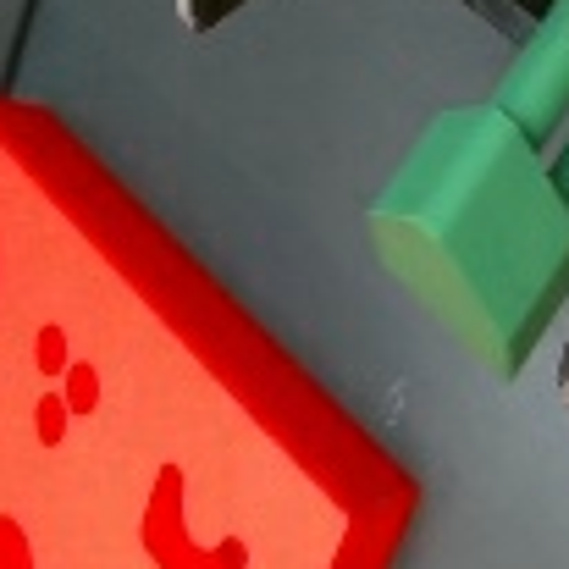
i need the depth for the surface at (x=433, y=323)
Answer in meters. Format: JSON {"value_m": 0.297}
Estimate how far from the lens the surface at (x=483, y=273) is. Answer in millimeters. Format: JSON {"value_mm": 174}
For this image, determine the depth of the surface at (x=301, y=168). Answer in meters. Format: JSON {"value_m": 0.329}
